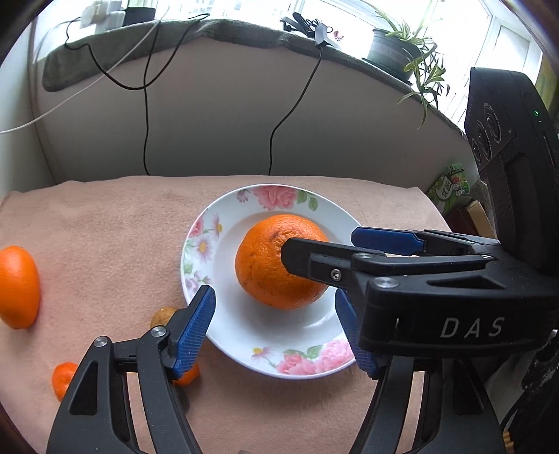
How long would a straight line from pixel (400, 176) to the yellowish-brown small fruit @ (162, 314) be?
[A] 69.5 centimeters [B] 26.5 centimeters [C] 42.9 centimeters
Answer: A
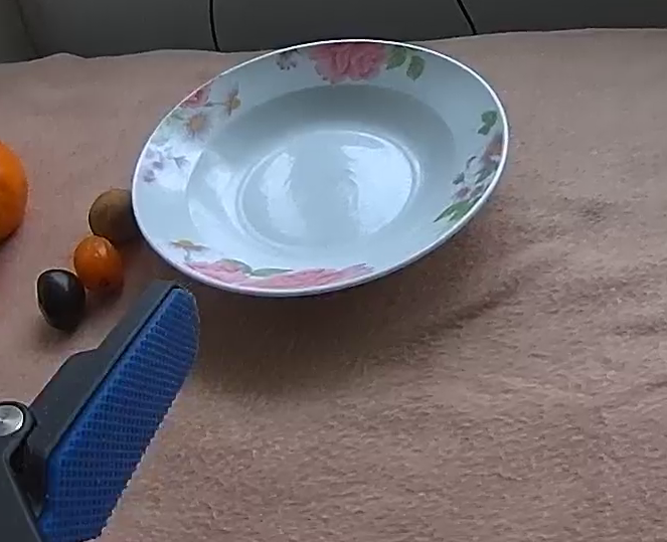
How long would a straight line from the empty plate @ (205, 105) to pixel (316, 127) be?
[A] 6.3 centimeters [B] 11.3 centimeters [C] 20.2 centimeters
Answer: A
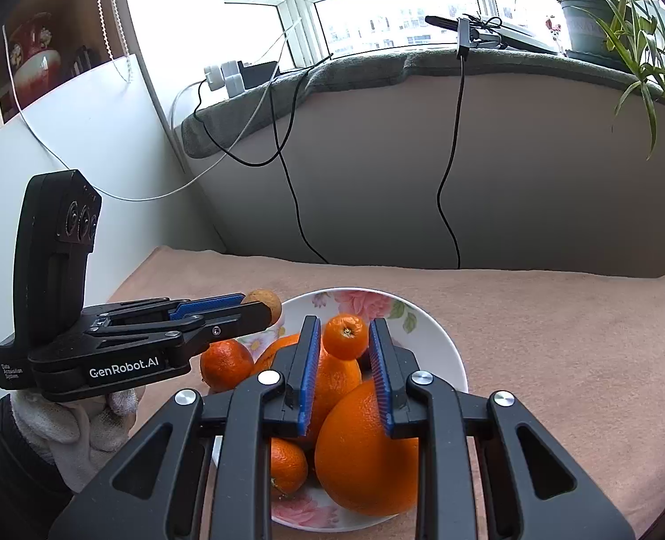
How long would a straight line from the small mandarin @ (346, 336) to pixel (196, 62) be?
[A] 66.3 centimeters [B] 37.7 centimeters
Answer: A
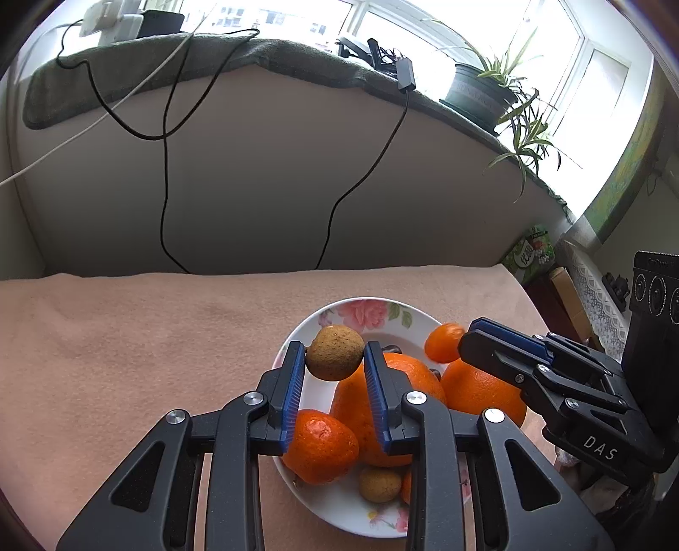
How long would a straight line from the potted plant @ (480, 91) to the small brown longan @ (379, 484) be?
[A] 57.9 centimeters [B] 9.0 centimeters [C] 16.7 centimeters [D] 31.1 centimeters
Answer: A
